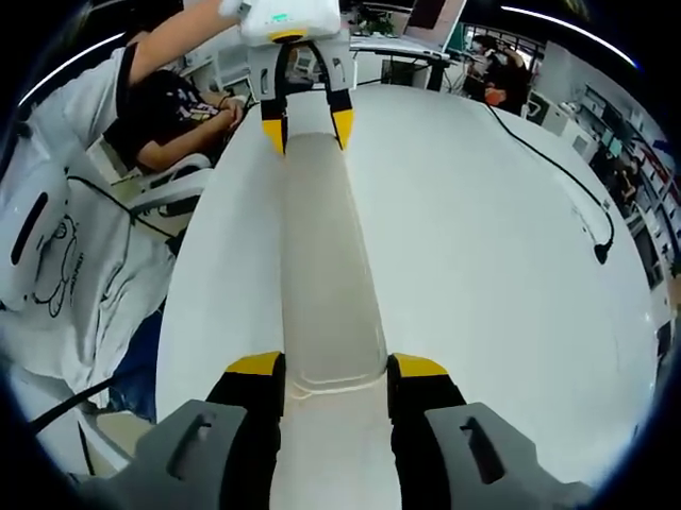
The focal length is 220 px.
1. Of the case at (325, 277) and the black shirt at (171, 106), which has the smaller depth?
The case.
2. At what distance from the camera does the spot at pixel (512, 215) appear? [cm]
20.7 centimeters.
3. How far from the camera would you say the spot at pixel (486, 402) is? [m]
0.112 meters.
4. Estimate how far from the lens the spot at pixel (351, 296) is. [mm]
117 millimeters.
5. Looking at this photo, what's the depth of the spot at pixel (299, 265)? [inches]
5.0 inches.
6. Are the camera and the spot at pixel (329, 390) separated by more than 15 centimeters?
No.
